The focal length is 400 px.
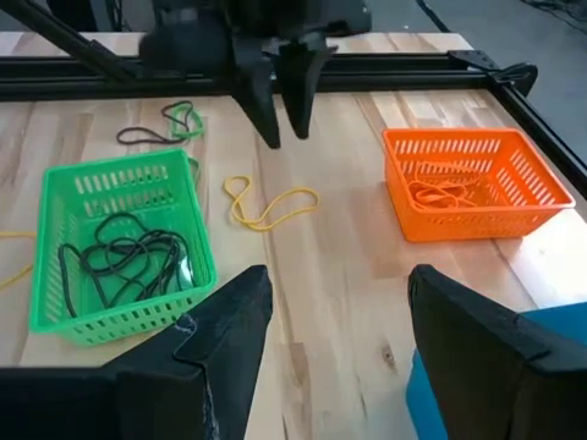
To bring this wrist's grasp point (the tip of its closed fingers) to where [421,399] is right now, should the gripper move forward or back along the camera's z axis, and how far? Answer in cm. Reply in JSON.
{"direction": "forward", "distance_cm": 13.4}

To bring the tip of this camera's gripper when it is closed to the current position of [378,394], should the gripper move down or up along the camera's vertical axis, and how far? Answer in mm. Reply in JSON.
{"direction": "down", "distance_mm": 105}

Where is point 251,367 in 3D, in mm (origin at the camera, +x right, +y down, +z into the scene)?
(-9, 32, 86)

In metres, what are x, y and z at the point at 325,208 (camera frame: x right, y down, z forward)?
(0.033, -0.012, 0.394)

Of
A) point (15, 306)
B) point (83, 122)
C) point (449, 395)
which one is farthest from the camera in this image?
point (83, 122)

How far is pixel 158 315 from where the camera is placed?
0.915 feet

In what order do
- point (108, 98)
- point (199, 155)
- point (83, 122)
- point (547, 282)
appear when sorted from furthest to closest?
point (108, 98) > point (83, 122) > point (199, 155) > point (547, 282)

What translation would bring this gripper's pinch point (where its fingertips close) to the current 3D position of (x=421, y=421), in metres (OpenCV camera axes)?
(0.066, 0.110, 0.140)

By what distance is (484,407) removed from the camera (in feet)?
0.23

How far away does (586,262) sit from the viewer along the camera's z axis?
364 mm

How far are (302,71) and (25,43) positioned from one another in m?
0.49

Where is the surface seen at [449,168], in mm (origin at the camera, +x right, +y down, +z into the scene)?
(169, -56, 423)

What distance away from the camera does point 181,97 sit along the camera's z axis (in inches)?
20.07

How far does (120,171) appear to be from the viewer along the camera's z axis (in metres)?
0.35

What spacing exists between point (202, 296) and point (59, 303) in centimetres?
10.0

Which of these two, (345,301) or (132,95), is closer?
(345,301)

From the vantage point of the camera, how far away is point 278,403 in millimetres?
271

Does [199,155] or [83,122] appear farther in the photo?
[83,122]

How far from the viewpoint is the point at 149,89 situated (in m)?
0.50

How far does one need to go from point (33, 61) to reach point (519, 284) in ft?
2.01

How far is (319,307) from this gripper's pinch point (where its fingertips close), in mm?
219

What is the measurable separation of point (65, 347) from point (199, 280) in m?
0.10

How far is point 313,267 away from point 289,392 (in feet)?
0.36

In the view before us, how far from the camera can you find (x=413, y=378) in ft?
0.82

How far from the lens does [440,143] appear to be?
403 mm

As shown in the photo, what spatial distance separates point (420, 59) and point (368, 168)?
0.838 ft

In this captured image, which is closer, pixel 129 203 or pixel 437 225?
pixel 437 225
